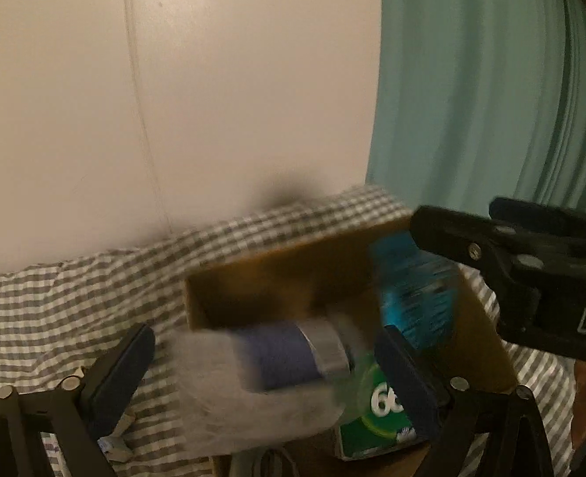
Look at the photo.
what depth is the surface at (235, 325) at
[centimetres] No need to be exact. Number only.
24
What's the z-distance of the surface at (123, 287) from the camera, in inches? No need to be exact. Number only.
11
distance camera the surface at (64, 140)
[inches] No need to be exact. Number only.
8
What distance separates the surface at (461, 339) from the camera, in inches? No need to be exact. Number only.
8
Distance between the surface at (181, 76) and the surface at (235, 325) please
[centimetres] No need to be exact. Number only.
26
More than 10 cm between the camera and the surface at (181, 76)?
Yes.
